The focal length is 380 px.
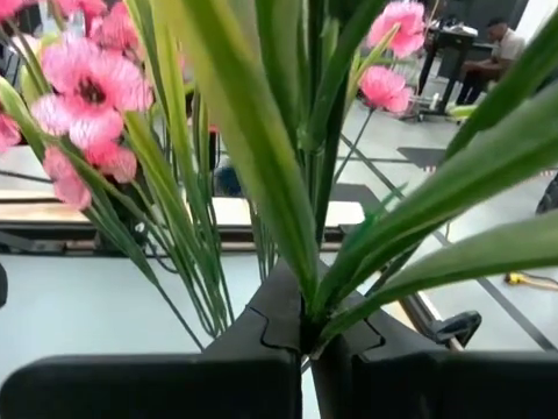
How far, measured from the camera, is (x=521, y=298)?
2146 mm

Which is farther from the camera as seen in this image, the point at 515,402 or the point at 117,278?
the point at 117,278

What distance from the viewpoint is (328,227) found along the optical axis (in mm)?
602

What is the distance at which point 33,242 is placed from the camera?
456 millimetres

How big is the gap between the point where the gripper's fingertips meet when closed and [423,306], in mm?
433

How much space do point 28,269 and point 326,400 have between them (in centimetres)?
47.4

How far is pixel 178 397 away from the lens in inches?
1.36

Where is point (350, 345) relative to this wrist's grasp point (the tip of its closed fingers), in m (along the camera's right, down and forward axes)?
(0.006, 0.004, -0.046)

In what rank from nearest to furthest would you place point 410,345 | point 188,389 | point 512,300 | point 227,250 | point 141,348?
point 188,389
point 410,345
point 141,348
point 227,250
point 512,300

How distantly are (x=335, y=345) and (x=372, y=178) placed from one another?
3099 millimetres

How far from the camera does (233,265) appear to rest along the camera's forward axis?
0.506 metres

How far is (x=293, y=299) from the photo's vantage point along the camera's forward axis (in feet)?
0.255

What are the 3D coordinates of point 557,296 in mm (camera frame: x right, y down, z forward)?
(1600, 500, 2213)

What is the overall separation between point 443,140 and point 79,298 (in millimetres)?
4431

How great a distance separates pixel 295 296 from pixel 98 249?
18.30 inches

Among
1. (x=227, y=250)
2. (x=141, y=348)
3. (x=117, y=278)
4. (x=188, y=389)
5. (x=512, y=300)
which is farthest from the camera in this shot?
(x=512, y=300)

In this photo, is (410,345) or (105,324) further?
(105,324)

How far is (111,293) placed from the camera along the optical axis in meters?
0.429

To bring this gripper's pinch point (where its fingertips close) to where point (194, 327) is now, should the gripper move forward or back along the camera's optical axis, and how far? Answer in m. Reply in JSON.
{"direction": "forward", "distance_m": 0.301}

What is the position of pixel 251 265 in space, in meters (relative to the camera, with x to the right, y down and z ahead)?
(-0.038, 0.077, 0.512)

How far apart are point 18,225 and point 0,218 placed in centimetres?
3.7

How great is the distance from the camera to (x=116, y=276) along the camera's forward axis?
0.453m

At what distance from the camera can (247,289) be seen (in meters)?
0.472

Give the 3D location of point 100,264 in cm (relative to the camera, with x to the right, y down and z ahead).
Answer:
(-22.5, 7.0, 46.3)

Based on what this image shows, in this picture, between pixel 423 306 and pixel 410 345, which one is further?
pixel 423 306

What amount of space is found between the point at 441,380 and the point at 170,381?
0.026 meters

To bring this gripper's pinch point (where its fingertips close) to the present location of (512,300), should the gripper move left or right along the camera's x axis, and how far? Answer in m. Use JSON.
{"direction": "right", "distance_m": 1.276}
